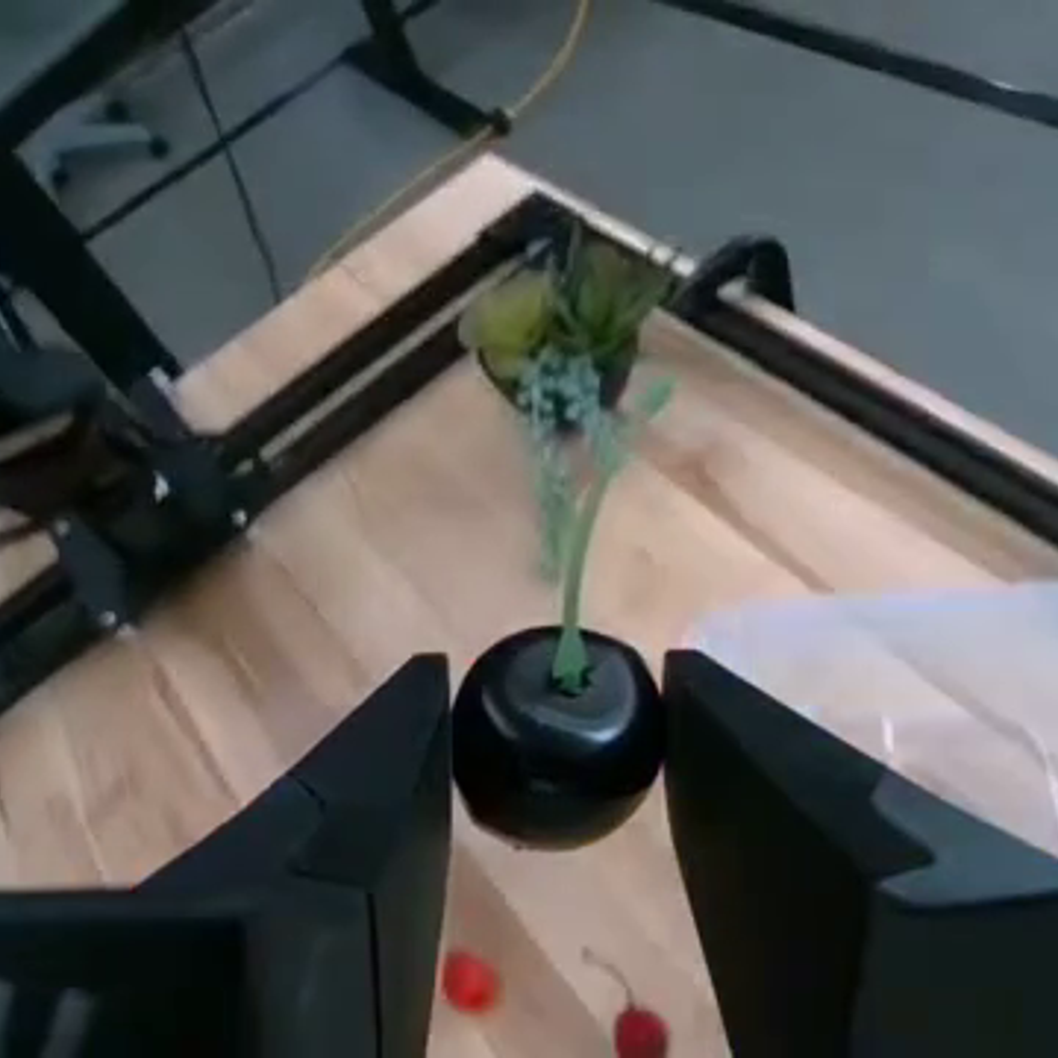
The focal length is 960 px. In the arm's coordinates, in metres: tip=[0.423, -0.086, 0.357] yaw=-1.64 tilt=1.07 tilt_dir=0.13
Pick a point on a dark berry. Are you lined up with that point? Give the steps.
Dark berry: at (553, 733)
Going straight down, the gripper lands at: (569, 695)
Gap right in the picture ≈ -0.001 m
Gap up in the picture ≈ -0.006 m
Picture right, in the arm's axes = (cos(yaw), sin(yaw)) = (cos(-1.64), sin(-1.64)) = (-0.069, -0.998)
Picture up, in the arm's axes = (-sin(yaw), cos(yaw)) = (0.998, -0.069)
Move = gap right × picture right + gap up × picture up = -0.001 × (-0.069, -0.998) + (-0.006) × (0.998, -0.069) = (-0.006, 0.001) m
New position = tip + move = (0.423, -0.086) + (-0.006, 0.001) = (0.417, -0.085) m
Length of the move = √((-0.006)² + 0.001²) = 0.006 m
Lined up (within 0.02 m)? 0.006 < 0.02, so yes
